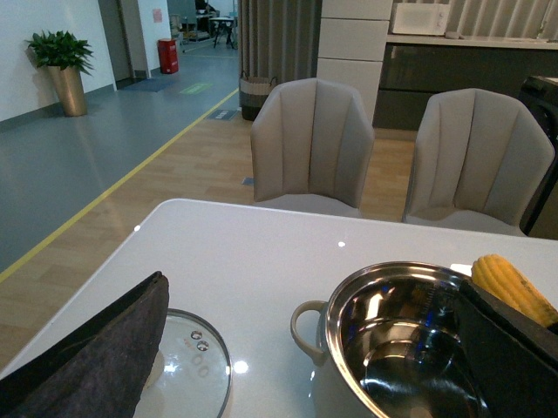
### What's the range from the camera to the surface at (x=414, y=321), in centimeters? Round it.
about 45 centimeters

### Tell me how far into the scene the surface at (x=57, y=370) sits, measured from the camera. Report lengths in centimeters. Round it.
about 6 centimeters

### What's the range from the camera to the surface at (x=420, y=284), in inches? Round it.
about 17 inches

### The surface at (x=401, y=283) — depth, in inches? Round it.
about 17 inches

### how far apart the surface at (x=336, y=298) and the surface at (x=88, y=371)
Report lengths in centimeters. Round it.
about 35 centimeters

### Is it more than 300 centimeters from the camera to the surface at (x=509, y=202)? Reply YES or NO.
NO

